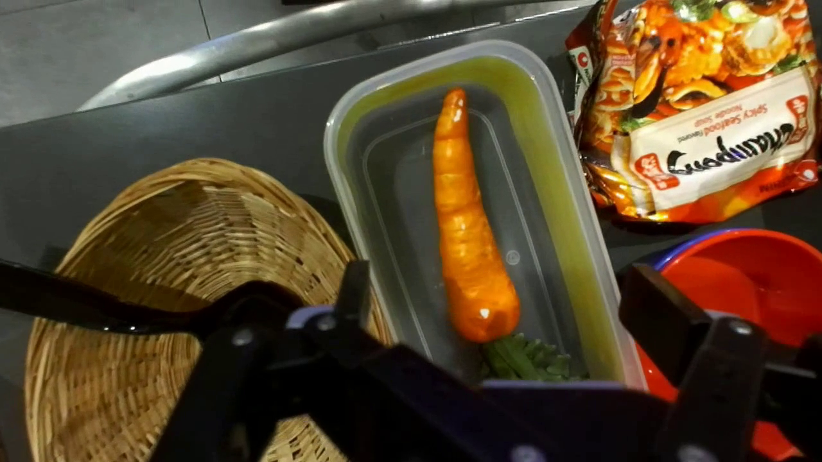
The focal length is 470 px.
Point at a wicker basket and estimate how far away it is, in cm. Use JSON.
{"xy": [207, 228], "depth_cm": 25.0}
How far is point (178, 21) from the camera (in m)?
1.061
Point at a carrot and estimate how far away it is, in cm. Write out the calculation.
Pixel: (483, 300)
Edges: (436, 125), (492, 340)
Size in pixels = sqrt((492 - 436)^2 + (340 - 125)^2) = 222 px
True size ≈ 12.1 cm
Distance = focal length * true size / size in pixels = 470 * 12.1 / 222 = 25.6 cm
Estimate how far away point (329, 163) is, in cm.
22.5
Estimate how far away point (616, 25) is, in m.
0.244
